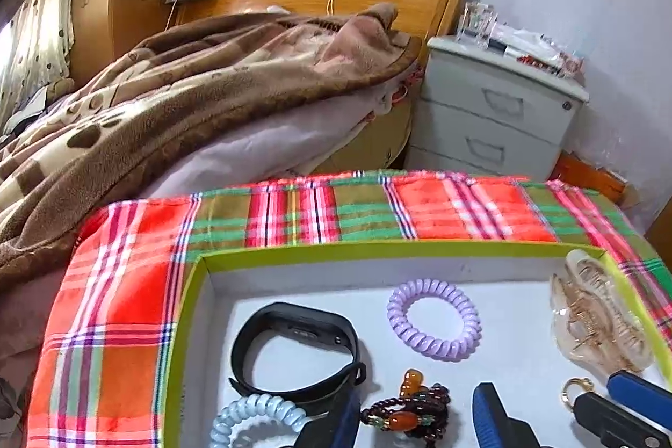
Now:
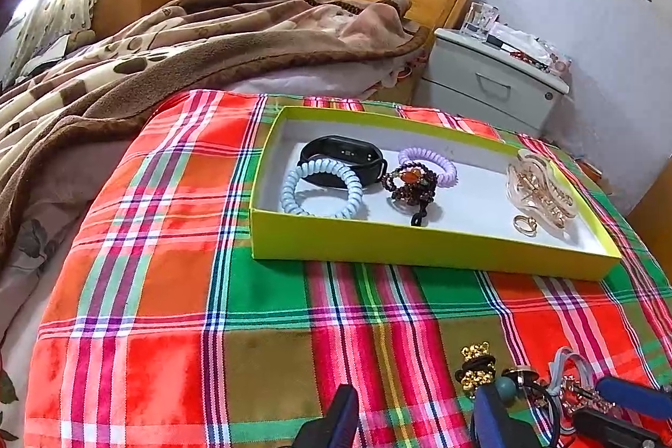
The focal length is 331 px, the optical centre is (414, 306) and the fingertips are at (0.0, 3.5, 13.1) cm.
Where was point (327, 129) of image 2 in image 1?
[275, 277]
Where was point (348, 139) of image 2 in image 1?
[303, 310]
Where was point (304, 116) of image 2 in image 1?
[235, 264]
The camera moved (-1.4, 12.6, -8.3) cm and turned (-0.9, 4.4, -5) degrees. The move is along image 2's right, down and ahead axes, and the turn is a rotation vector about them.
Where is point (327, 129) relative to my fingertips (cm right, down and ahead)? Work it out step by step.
Match in image 1: (275, 277)
Lens distortion: too large to triangulate
Depth by eye ≈ 24.7 cm
Right of the camera ≈ -7.5 cm
Down from the camera ≈ -15.2 cm
From the fingertips = (right, down, depth) - fingertips = (-7.5, -15.2, 24.7) - (0.0, 3.5, 13.1) = (-7.5, -18.7, 11.6) cm
Between the fingers? no
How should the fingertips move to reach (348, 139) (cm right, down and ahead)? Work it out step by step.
Match in image 1: (303, 310)
Lens distortion: too large to triangulate
Depth by eye ≈ 23.2 cm
Right of the camera ≈ -5.2 cm
Down from the camera ≈ -13.1 cm
From the fingertips = (right, down, depth) - fingertips = (-5.2, -13.1, 23.2) - (0.0, 3.5, 13.1) = (-5.2, -16.6, 10.1) cm
Between the fingers? no
